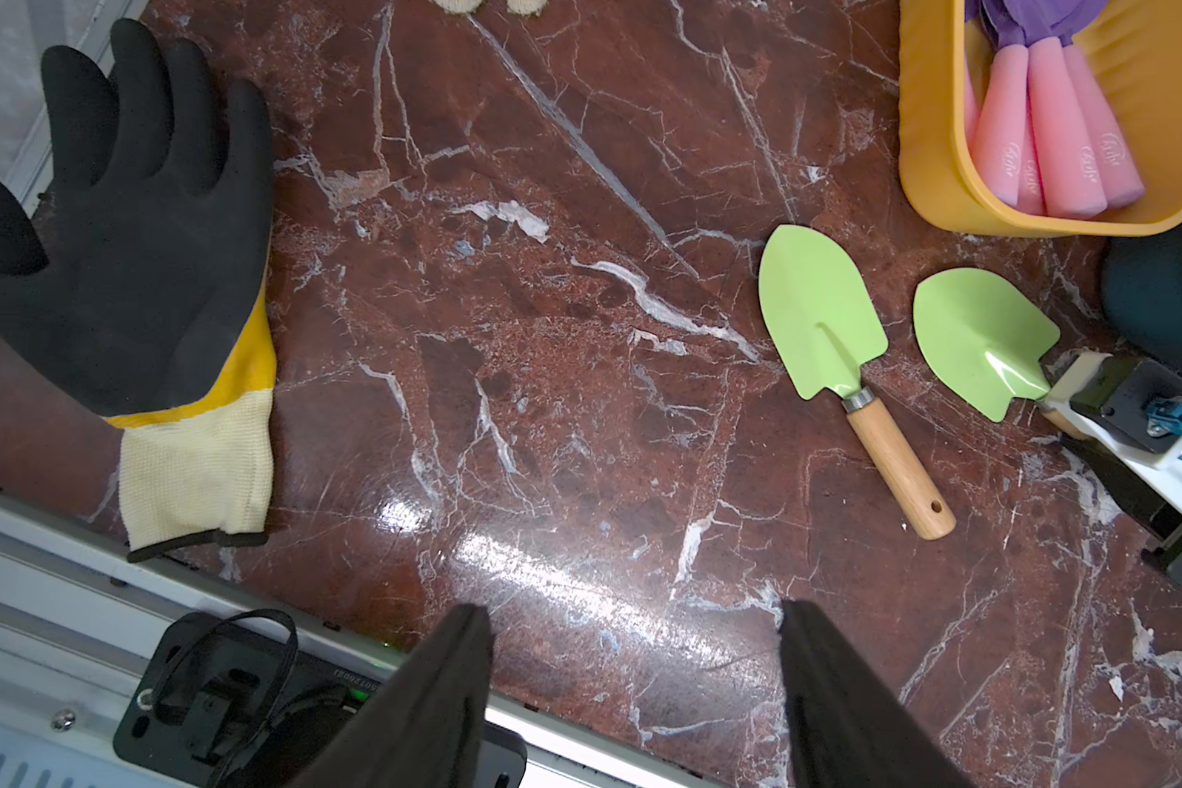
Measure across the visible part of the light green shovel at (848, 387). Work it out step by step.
Real span ≈ 16.5 cm
Opposite edges: (783, 226), (892, 494)
Span in the image = sqrt((892 - 783)^2 + (494 - 226)^2) = 289 px
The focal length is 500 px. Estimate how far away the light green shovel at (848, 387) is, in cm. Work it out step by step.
Depth = focal length * real span / span in the image = 500 * 16.5 / 289 = 28.5 cm
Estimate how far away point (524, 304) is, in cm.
29.0
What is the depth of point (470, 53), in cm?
28.7
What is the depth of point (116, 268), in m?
0.233
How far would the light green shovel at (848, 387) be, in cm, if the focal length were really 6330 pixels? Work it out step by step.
Depth = focal length * real span / span in the image = 6330 * 16.5 / 289 = 361.4 cm
